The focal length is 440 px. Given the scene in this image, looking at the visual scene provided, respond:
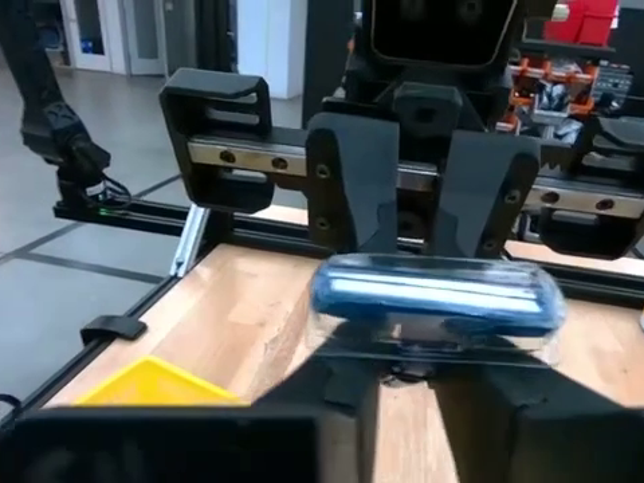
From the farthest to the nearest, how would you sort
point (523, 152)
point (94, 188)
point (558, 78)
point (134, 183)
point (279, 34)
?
1. point (279, 34)
2. point (134, 183)
3. point (558, 78)
4. point (94, 188)
5. point (523, 152)

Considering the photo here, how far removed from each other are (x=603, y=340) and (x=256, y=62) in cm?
506.9

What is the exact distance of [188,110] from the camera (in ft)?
0.539

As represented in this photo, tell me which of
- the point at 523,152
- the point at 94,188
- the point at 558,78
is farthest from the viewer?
the point at 558,78

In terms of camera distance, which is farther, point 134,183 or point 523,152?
point 134,183

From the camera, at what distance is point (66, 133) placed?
0.659m

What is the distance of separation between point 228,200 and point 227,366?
0.290 meters

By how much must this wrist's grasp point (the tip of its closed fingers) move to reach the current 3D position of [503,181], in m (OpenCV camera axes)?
(0.037, -0.038, 0.025)

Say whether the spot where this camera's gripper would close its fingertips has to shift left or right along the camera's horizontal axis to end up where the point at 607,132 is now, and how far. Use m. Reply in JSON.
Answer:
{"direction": "right", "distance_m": 0.074}

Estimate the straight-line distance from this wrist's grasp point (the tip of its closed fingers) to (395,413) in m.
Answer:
0.318

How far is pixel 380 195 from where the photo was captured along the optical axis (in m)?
0.135

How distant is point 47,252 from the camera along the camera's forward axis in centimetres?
232.3

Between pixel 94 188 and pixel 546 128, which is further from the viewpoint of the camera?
pixel 546 128

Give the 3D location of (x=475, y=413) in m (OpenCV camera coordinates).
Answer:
(0.025, 0.028, 0.069)

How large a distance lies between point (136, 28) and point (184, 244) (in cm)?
545.3

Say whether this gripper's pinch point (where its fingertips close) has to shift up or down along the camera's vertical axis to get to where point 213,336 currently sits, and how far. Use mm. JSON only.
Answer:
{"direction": "down", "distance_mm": 84}

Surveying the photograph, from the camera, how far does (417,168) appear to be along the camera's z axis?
0.518 ft

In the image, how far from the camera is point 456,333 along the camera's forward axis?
7.5cm

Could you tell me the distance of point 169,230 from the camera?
2.285 feet

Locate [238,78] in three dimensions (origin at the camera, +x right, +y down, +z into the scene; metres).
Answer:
(-0.029, -0.058, 0.157)

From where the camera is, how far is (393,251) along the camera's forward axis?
0.408 feet

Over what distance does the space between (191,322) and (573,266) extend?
552 mm

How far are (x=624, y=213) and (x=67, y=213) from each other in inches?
30.63

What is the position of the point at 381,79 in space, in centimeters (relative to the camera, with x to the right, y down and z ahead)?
(2.2, -6.0, 16.0)

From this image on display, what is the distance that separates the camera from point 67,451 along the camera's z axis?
0.037 metres

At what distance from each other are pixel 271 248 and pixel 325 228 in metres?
0.508

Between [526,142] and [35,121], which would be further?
[35,121]
